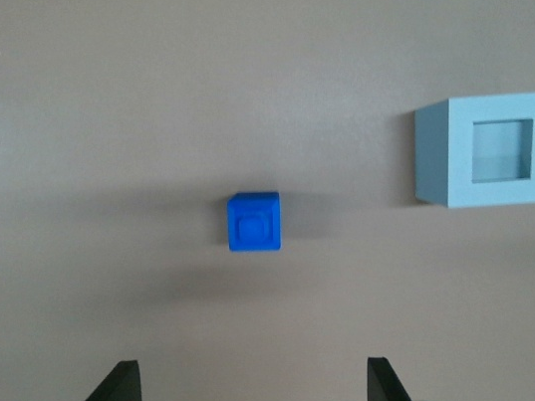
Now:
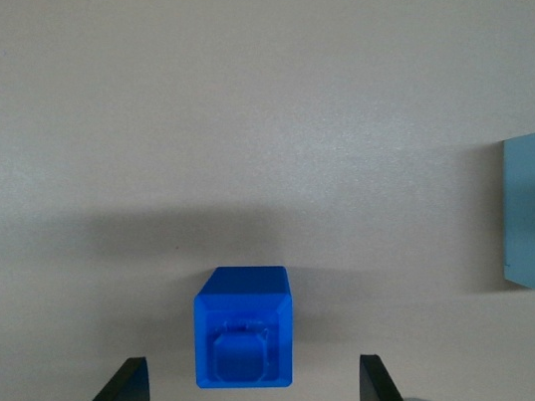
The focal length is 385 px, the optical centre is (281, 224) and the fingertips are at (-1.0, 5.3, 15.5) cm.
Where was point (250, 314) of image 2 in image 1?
[257, 209]
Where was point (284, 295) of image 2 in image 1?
[275, 199]
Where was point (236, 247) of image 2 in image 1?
[248, 180]
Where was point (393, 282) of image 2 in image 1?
[345, 201]
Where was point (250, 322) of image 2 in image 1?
[257, 213]
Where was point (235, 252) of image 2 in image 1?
[248, 183]
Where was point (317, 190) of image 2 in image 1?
[297, 144]
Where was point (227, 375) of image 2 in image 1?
[246, 240]
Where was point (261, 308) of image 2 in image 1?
[263, 206]
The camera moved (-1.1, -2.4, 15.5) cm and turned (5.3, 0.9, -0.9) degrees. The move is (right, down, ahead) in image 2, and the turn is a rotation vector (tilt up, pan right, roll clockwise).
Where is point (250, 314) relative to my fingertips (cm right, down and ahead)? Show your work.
Match in image 1: (257, 209)
Lens distortion: small
Corrected for the turn = (257, 209) rotated by (-5.3, -0.9, 0.9) degrees = (251, 244)
Shift in y = 244 - 314 = -70 px
Pixels from centre = 244 - 224 = 20 px
Depth = (focal length * move down - pixels from centre * move ahead) / shift = (385 * (-2.4) - 20 * 15.5) / (-70) = (-924 - 310) / (-70) = -1234 / (-70) = 17.6 cm
Right of the camera = (x - centre x) * depth / focal length = (250 - 281) * 17.6 / 385 = -1.4 cm
Down from the camera = (y - centre y) * depth / focal length = (314 - 224) * 17.6 / 385 = 4.1 cm
From the fingertips = (right, down, depth) - fingertips = (-1.4, 4.1, 17.6) - (-1.0, 5.3, 15.5) = (-0.4, -1.2, 2.1) cm
If I closed now, would that point be between the fingertips? no
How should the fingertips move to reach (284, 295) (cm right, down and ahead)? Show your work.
Match in image 1: (275, 199)
Lens distortion: small
Corrected for the turn = (275, 199) rotated by (-5.3, -0.9, 0.9) degrees = (269, 235)
Shift in y = 235 - 295 = -60 px
Pixels from centre = 235 - 224 = 11 px
Depth = (focal length * move down - pixels from centre * move ahead) / shift = (385 * (-2.4) - 11 * 15.5) / (-60) = (-924 - 170.5) / (-60) = -1094.5 / (-60) = 18.2 cm
Right of the camera = (x - centre x) * depth / focal length = (284 - 281) * 18.2 / 385 = 0.1 cm
Down from the camera = (y - centre y) * depth / focal length = (295 - 224) * 18.2 / 385 = 3.4 cm
From the fingertips = (right, down, depth) - fingertips = (0.1, 3.4, 18.2) - (-1.0, 5.3, 15.5) = (1.1, -1.9, 2.7) cm
If I closed now, would that point be between the fingertips? no
